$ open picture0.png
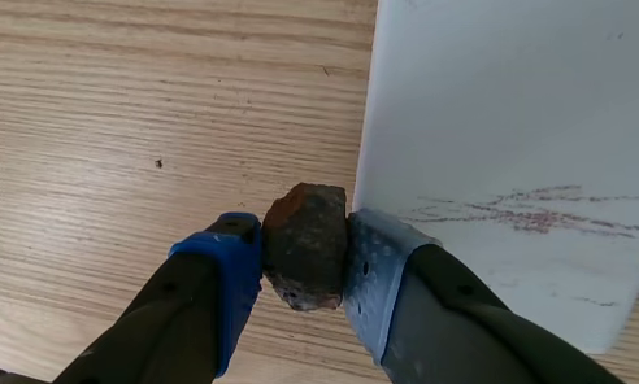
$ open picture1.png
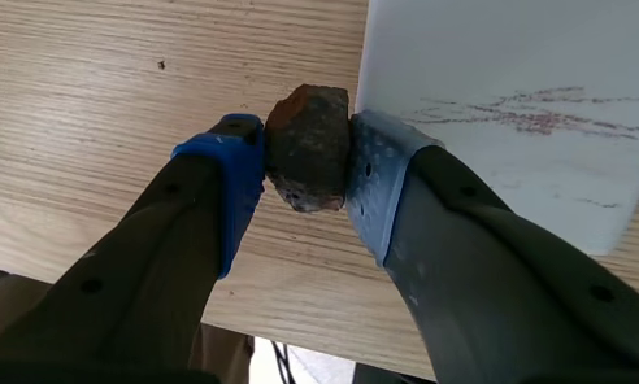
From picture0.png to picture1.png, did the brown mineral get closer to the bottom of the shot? no
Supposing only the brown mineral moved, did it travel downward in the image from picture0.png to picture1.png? no
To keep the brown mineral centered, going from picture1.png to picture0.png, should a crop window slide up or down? down
